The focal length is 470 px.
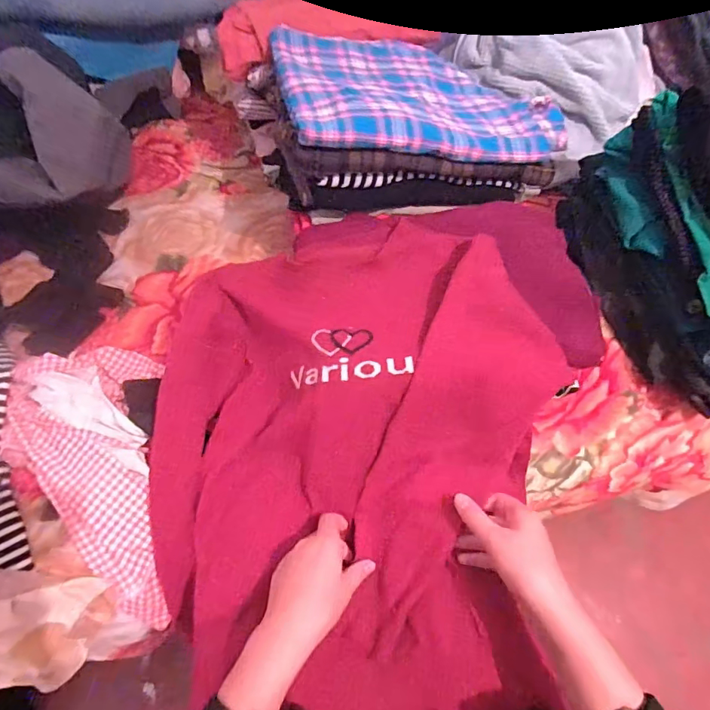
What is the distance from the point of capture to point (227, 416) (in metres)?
0.559

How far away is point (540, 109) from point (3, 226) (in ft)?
2.723

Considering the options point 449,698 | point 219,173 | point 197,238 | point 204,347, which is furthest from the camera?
point 219,173

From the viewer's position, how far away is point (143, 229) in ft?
2.657

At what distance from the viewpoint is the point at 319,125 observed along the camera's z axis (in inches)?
20.55

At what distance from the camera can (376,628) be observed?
18.37 inches

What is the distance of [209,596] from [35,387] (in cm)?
33.3

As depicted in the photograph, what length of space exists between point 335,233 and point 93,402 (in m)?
0.369

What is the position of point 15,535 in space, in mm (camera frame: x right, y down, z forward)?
(-388, 206, 536)

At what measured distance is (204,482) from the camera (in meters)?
0.540

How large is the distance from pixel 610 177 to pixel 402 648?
0.624 m

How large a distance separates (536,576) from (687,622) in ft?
3.656

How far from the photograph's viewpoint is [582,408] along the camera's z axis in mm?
619

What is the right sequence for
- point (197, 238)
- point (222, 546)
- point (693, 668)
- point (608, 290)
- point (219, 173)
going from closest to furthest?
point (222, 546) < point (608, 290) < point (197, 238) < point (219, 173) < point (693, 668)

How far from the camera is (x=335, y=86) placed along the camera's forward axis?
597mm

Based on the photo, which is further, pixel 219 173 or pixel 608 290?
pixel 219 173

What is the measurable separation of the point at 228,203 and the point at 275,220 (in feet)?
0.335

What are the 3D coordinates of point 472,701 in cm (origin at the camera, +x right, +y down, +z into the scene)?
(10.3, 30.1, 40.8)

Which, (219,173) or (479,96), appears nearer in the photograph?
(479,96)

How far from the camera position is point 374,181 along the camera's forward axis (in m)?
0.585

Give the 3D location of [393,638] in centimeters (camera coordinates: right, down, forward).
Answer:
(3.8, 27.7, 45.8)

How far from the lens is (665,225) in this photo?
565 mm

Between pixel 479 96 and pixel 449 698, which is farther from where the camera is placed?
pixel 479 96
